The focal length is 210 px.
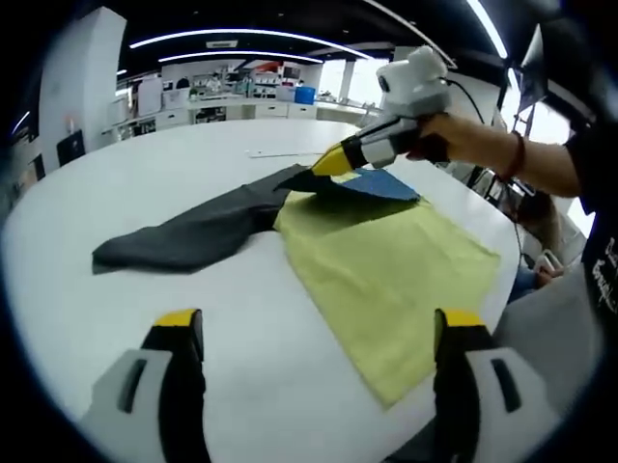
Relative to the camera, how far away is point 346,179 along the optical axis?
433 millimetres

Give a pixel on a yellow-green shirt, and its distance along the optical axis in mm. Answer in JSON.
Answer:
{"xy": [386, 275], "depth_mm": 235}

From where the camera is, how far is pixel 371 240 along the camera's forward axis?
0.934 ft

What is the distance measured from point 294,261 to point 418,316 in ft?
0.52

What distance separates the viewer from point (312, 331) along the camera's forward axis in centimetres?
16.9

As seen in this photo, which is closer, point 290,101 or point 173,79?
point 290,101

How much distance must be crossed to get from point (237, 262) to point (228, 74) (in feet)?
23.20

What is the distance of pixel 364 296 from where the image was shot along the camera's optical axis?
0.21 m

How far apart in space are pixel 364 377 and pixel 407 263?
0.17 metres

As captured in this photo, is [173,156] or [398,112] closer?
[398,112]

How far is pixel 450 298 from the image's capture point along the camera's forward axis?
21.4cm

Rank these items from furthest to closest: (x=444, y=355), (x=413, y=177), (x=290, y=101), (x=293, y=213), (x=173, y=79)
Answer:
1. (x=173, y=79)
2. (x=290, y=101)
3. (x=413, y=177)
4. (x=293, y=213)
5. (x=444, y=355)

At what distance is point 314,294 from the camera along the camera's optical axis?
0.664ft

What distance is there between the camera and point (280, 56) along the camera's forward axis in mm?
5073

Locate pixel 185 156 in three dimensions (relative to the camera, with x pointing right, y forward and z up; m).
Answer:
(-0.359, 0.450, 0.190)

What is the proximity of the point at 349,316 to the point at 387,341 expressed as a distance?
0.05m

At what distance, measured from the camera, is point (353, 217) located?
0.32 metres

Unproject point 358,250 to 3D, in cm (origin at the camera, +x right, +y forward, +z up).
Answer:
(5.5, 26.3, -3.1)

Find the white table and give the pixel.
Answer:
(125,174)

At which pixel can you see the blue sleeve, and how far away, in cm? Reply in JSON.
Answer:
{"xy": [380, 184], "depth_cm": 44.3}
